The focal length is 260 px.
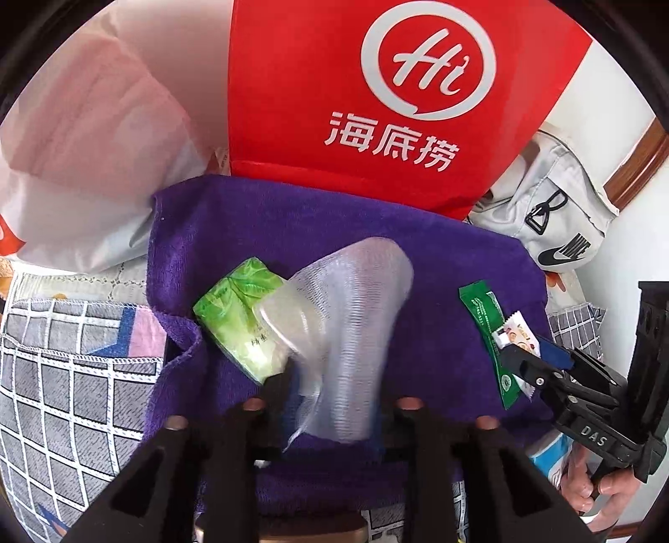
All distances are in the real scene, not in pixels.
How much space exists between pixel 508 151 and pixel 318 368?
213 millimetres

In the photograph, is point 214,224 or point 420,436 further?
point 214,224

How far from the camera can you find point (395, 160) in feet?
0.54

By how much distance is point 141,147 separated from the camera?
10.0 centimetres

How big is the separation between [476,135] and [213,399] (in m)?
0.25

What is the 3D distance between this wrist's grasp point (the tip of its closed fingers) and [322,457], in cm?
6.5

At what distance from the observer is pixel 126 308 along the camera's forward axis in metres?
0.14

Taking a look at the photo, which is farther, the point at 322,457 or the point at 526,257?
the point at 526,257

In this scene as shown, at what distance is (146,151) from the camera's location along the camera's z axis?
105mm

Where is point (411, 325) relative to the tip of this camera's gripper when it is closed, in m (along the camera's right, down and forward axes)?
(0.062, -0.008, 0.058)

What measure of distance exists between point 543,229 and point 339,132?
0.26 metres

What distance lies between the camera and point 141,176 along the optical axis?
0.11 metres

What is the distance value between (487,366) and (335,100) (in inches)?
9.27

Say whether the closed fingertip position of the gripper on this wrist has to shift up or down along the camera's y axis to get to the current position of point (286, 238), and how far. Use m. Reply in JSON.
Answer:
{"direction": "up", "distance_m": 0.073}

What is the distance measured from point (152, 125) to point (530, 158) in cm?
31.8

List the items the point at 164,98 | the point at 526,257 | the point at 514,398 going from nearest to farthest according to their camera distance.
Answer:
the point at 164,98 < the point at 514,398 < the point at 526,257

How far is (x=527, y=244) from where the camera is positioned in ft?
0.79

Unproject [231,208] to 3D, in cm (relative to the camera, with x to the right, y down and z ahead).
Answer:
(-6.9, -5.8, 16.5)

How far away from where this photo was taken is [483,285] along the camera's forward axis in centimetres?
22.7

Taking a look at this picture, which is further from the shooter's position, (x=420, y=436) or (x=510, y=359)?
(x=510, y=359)

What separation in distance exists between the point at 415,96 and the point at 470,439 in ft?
0.57

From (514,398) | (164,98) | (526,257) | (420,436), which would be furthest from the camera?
(526,257)

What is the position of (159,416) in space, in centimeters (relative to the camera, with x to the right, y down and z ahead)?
(-8.1, 6.0, 9.2)

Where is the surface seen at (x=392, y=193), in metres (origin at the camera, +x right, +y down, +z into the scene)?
(0.050, -0.078, 0.193)

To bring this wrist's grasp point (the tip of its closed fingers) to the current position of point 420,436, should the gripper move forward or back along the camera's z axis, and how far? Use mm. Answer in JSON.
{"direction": "back", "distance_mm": 66}

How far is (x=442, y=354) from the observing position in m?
0.18

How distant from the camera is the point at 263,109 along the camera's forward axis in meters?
0.12
